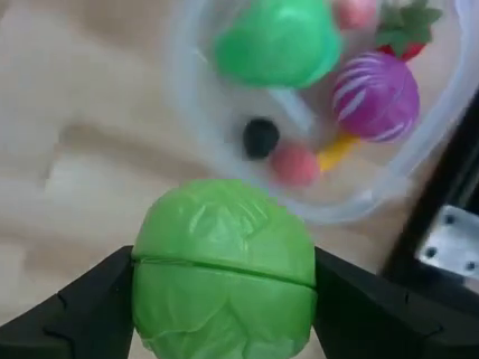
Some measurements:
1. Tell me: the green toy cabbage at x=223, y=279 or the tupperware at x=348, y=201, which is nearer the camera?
the green toy cabbage
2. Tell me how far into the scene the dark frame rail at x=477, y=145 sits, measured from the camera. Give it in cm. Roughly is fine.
around 28 cm
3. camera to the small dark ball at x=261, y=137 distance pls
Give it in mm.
around 239 mm
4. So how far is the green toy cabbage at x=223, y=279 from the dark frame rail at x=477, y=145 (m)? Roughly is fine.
around 0.30 m
